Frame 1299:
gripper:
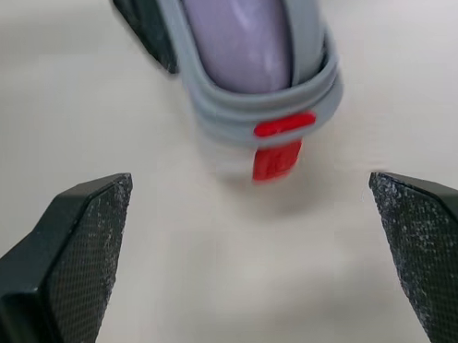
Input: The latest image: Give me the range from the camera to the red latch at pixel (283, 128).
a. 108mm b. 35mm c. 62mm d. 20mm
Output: a
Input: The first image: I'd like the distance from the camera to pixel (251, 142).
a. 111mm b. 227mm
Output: a
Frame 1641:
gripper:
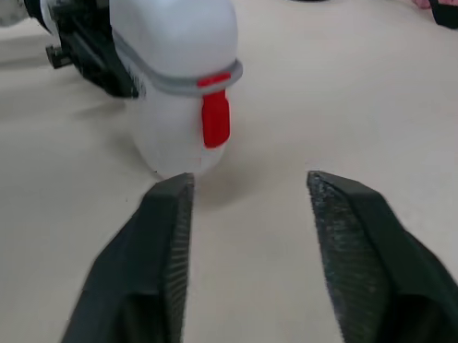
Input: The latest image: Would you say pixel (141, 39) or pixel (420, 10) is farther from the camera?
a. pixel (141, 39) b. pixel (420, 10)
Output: b
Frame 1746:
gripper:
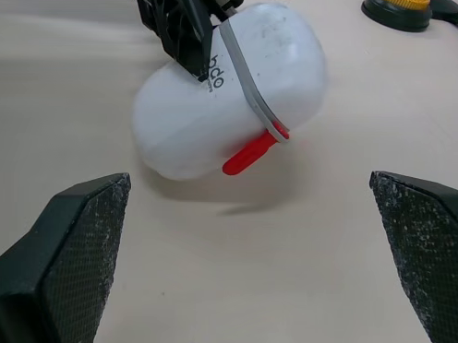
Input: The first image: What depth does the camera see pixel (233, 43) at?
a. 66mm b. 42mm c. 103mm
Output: c
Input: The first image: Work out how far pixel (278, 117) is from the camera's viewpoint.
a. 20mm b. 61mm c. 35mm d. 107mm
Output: d
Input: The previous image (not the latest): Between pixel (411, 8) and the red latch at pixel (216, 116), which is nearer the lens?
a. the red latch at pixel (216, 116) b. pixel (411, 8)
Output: a
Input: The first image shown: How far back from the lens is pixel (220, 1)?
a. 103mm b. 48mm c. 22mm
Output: a
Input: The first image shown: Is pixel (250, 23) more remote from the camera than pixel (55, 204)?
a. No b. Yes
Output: b
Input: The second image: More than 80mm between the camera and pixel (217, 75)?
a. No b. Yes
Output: b
